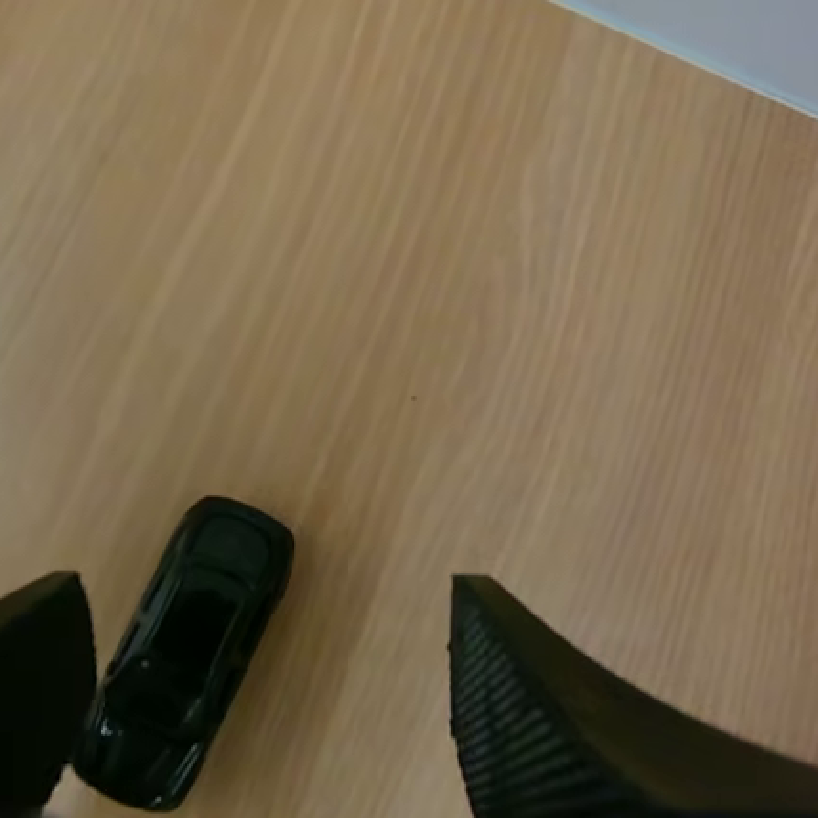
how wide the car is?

approx. 26mm

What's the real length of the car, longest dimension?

approx. 66mm

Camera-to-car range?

approx. 155mm

